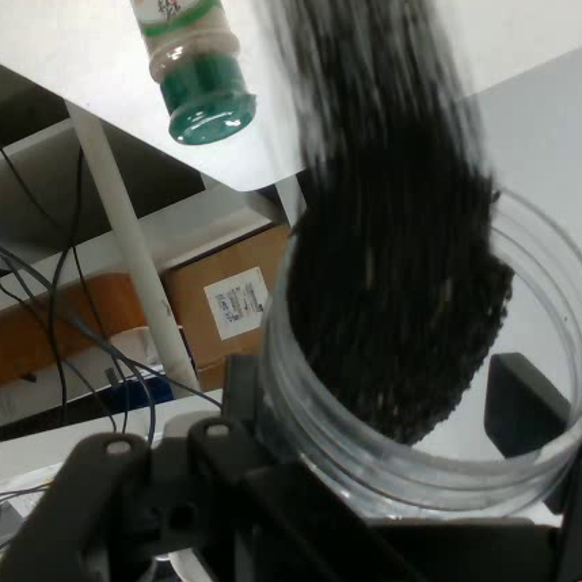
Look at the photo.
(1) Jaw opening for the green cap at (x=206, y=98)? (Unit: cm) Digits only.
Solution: 3.2
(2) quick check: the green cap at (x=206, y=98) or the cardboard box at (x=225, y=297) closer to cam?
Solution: green cap
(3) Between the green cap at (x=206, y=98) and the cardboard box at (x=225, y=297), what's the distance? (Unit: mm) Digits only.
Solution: 1016
